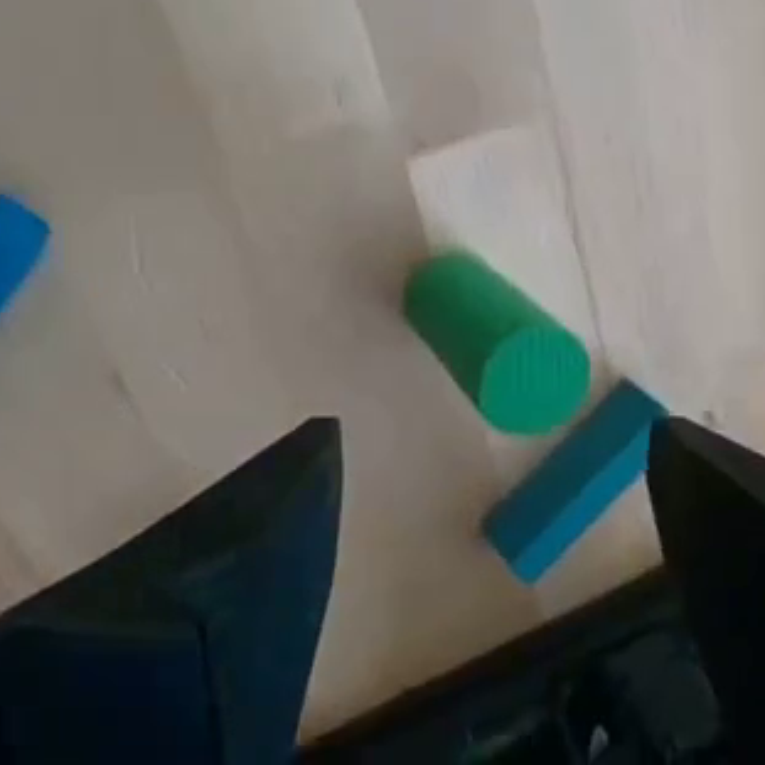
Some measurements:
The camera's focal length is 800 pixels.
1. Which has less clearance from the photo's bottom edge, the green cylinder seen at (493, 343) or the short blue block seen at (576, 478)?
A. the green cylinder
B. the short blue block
B.
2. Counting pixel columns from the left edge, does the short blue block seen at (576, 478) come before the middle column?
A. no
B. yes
A.
